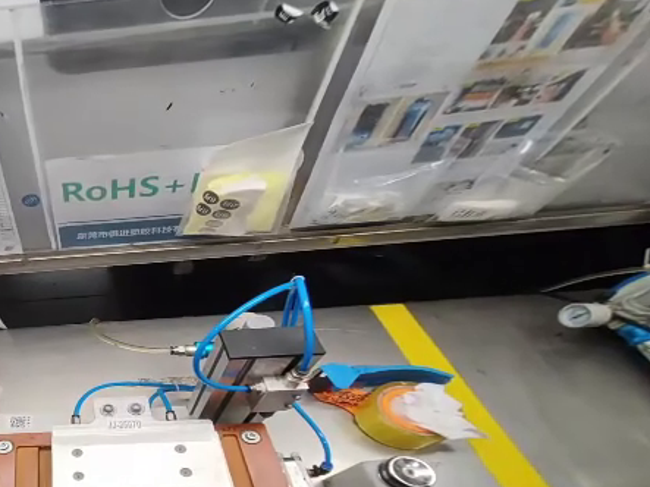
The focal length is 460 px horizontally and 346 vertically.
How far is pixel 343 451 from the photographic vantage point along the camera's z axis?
0.606 meters

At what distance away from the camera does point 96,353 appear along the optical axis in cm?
62.9

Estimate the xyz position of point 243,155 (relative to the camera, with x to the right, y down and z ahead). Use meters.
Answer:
(-0.074, -0.115, 0.522)

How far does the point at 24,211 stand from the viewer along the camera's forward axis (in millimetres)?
468

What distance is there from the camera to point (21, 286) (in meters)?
1.494

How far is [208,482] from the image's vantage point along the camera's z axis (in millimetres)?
392

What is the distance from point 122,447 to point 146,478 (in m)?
0.044

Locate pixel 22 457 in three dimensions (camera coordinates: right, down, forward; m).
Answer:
(-0.261, 0.271, 0.360)

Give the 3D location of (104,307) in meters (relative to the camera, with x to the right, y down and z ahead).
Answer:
(-0.749, 0.266, 1.726)

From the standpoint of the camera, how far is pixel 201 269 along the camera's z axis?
1.874m

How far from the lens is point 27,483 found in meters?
0.339

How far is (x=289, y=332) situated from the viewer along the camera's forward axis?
46.1cm

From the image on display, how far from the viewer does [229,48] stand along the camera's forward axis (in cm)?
44.9
